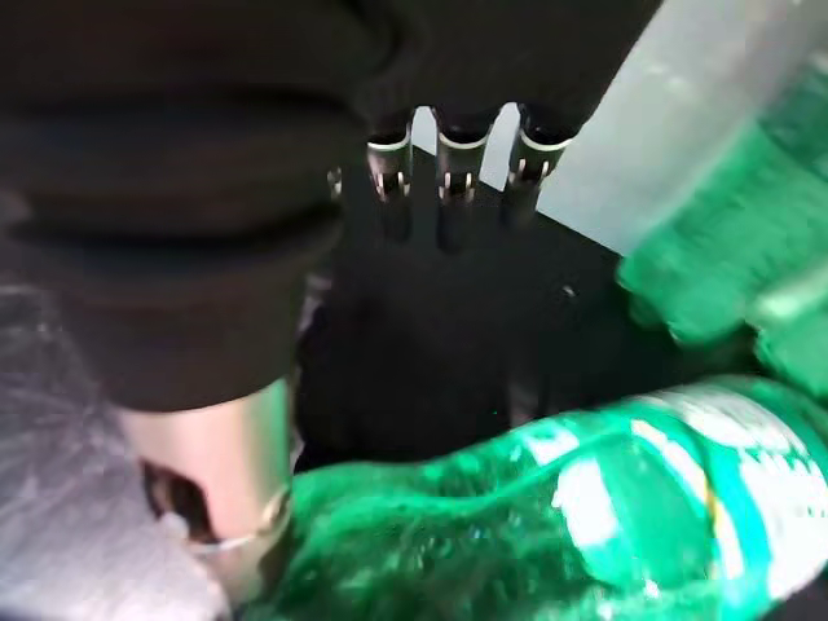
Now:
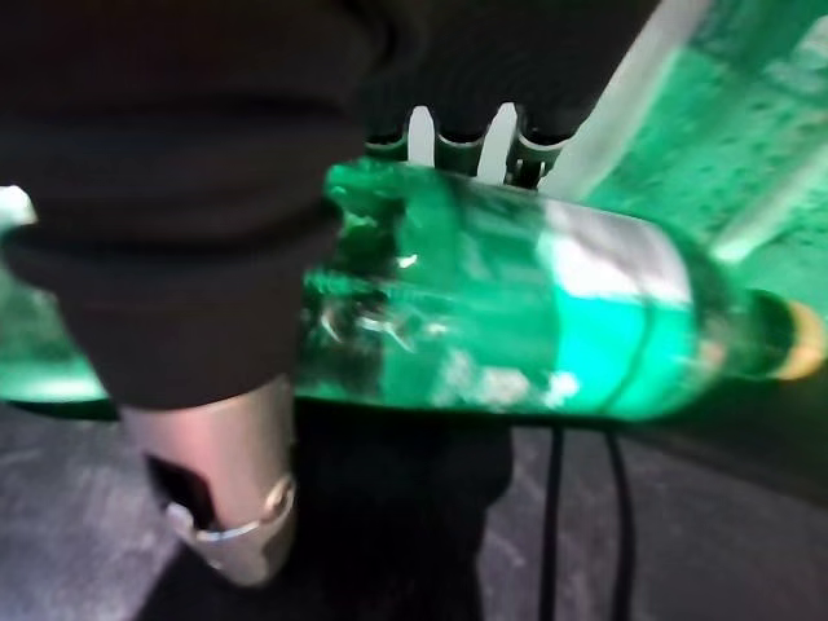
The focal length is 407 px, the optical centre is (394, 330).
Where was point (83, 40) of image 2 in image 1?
on the gripper
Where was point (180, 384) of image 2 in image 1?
on the gripper
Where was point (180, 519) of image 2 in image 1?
on the gripper
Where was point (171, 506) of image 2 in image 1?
on the gripper
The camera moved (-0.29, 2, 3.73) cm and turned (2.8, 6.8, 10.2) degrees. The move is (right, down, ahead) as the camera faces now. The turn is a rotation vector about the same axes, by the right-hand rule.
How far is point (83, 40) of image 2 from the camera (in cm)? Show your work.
Match in image 1: it moves with the camera, so can't triangulate
Depth by eye ≈ 3.7 cm
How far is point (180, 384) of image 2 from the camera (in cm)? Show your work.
Match in image 1: it moves with the camera, so can't triangulate
Depth by eye ≈ 6.2 cm
